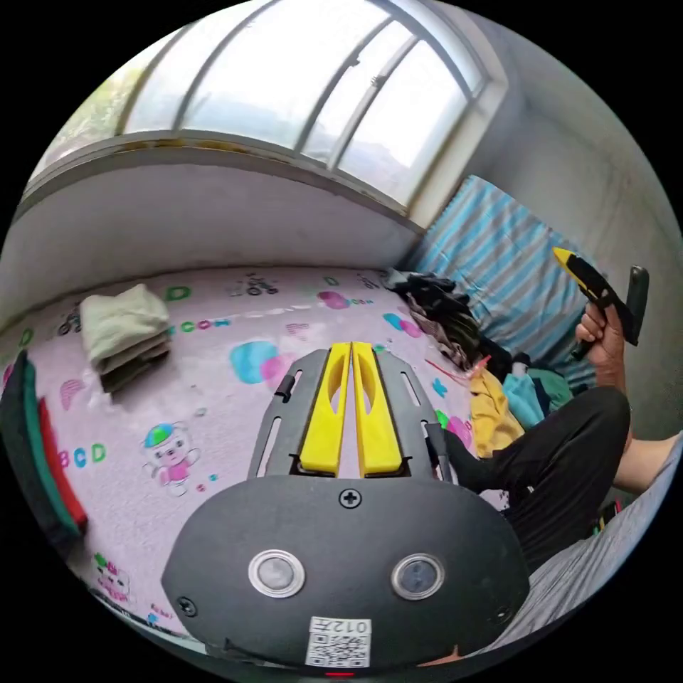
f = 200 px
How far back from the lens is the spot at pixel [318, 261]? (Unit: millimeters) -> 1107
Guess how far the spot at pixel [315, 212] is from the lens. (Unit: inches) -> 32.7
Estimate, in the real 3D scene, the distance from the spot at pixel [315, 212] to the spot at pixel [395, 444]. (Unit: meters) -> 1.037
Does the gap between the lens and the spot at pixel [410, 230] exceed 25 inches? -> Yes.
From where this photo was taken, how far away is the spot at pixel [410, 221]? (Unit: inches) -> 49.2
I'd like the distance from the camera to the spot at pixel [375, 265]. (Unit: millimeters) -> 1470
